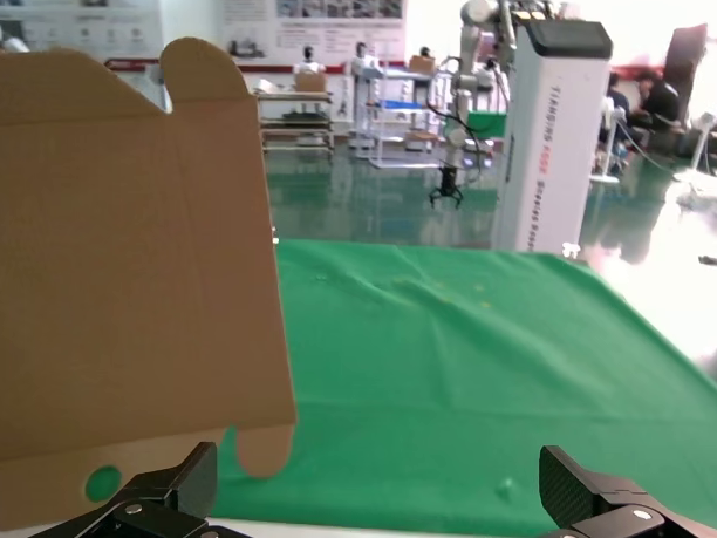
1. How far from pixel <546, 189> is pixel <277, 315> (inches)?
Around 59.2in, point to point.
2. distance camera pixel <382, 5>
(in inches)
Roughly 191.8in.
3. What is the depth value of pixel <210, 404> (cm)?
About 33.3cm.
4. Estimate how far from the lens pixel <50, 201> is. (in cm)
About 26.4cm from the camera.
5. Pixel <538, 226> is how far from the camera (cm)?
Around 165.0cm.
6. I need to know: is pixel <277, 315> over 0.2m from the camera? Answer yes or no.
yes
